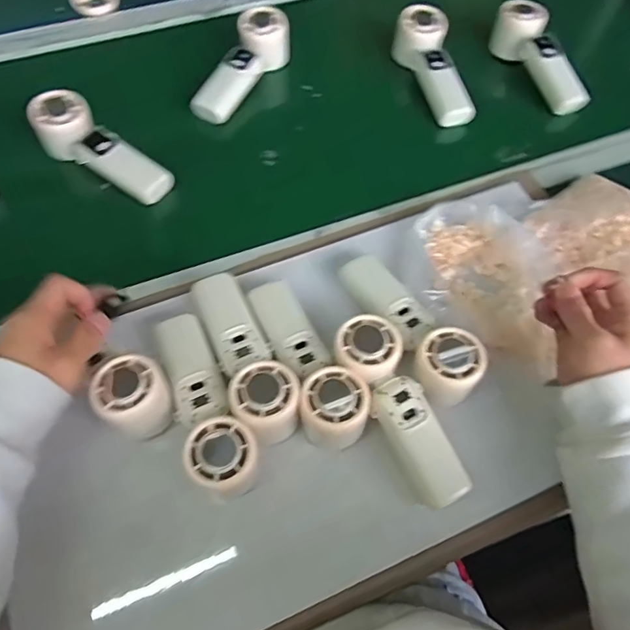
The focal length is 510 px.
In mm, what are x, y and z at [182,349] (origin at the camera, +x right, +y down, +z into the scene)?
(-118, 31, 448)

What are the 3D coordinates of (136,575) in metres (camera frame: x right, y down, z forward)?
(-0.151, 0.221, 0.427)

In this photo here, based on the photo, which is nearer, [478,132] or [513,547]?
[513,547]

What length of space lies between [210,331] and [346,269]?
14.5 centimetres

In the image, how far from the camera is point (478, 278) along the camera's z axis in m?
0.529

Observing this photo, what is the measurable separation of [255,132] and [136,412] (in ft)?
1.264

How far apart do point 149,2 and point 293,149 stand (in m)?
0.346

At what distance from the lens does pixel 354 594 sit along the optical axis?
44.6cm

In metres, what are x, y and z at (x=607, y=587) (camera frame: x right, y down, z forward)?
(0.216, 0.202, 0.376)

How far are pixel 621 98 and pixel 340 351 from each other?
2.589ft

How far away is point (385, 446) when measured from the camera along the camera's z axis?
0.434 m

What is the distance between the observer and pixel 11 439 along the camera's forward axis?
335 millimetres

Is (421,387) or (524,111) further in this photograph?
(524,111)

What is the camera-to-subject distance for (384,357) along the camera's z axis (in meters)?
0.429

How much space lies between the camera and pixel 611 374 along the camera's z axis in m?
0.382

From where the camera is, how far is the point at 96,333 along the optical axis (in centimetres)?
40.2

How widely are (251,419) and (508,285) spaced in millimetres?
295

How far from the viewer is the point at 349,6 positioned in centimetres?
80.1

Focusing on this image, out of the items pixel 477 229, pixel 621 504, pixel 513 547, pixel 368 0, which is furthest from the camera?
pixel 368 0

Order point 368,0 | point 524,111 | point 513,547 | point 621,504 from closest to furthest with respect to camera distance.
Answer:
point 621,504
point 513,547
point 524,111
point 368,0

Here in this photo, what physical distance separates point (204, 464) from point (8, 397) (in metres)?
0.142

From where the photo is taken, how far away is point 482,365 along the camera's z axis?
1.397ft

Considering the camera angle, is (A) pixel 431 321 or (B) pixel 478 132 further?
(B) pixel 478 132
